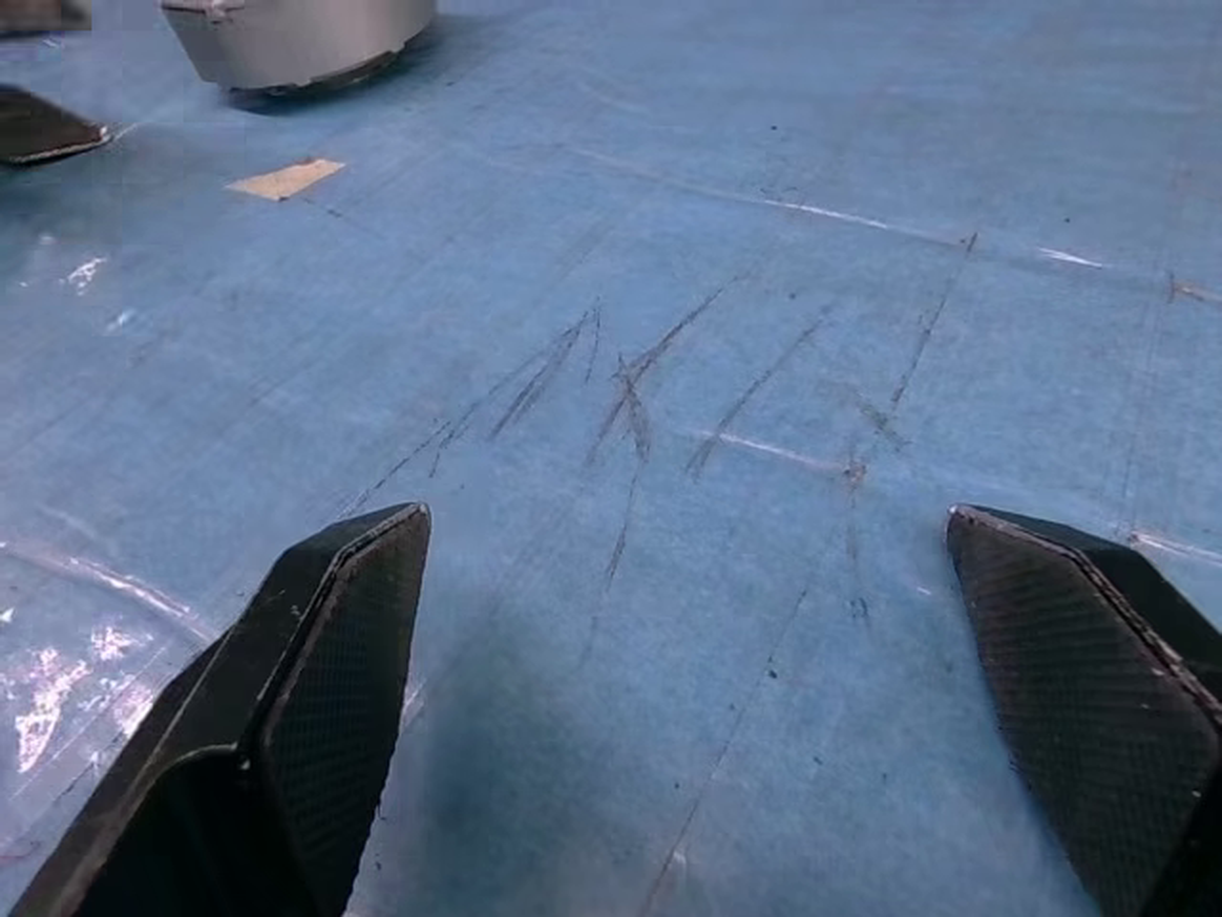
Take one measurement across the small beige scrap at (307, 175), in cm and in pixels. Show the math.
Real span ≈ 2.8 cm
Opposite edges: (250, 193), (343, 165)
Span in the image = sqrt((343 - 250)^2 + (193 - 165)^2) = 97 px
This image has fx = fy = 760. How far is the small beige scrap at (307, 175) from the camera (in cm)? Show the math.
Distance from the camera = focal length * real span / span in the image = 760 * 2.8 / 97 = 21.9 cm
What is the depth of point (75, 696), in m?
0.11
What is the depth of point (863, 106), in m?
0.21
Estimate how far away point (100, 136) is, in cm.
26.9
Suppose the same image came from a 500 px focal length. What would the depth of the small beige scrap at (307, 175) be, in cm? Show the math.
Distance from the camera = focal length * real span / span in the image = 500 * 2.8 / 97 = 14.4 cm
